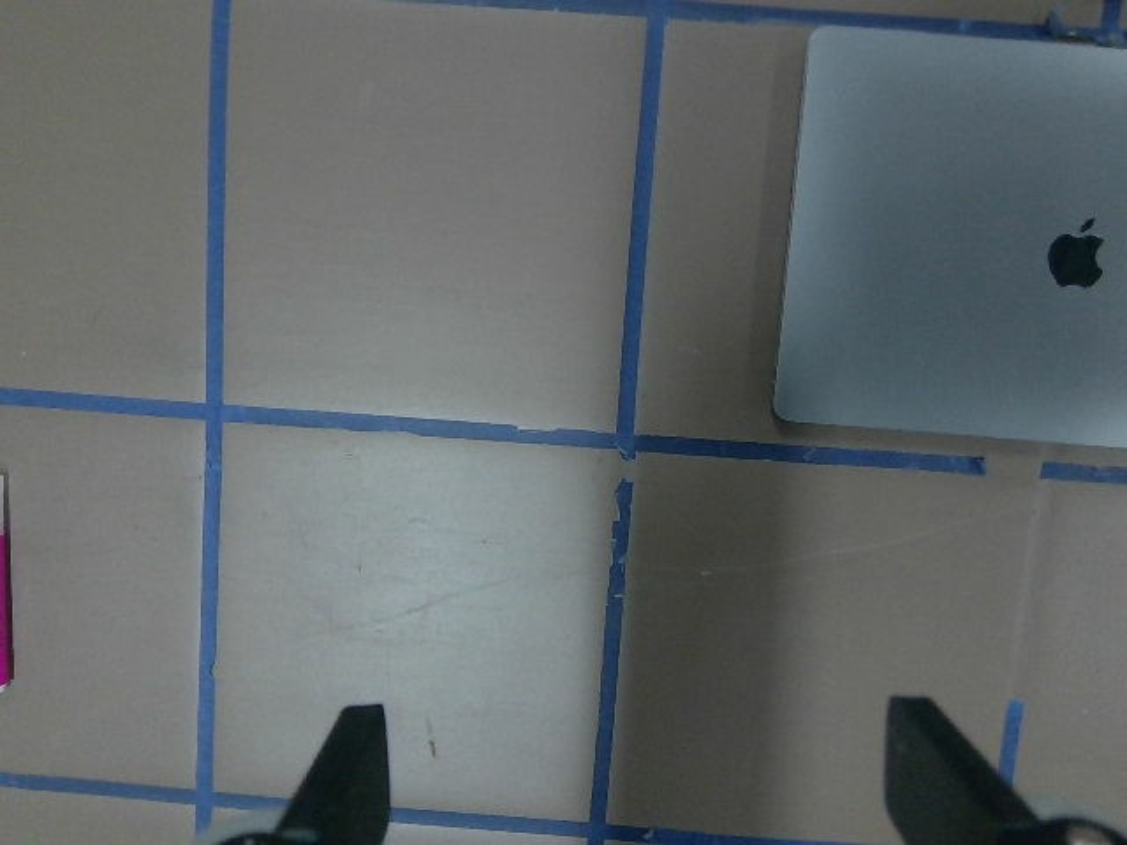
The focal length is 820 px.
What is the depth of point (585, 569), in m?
0.481
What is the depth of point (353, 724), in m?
0.138
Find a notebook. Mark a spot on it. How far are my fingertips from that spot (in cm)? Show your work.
Where the fingertips would meet: pixel (631, 718), depth ≈ 16.0 cm
Notebook: pixel (957, 291), depth ≈ 44.8 cm
Forward = object depth - fingertip depth = 44.8 - 16.0 = 28.8 cm
Right of the fingertips ≈ 20.1 cm
Down from the fingertips ≈ -13.1 cm
Distance = sqrt(forward^2 + right^2 + down^2) = sqrt(28.8^2 + 20.1^2 + (-13.1)^2) = 37.5 cm
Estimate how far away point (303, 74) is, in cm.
45.4
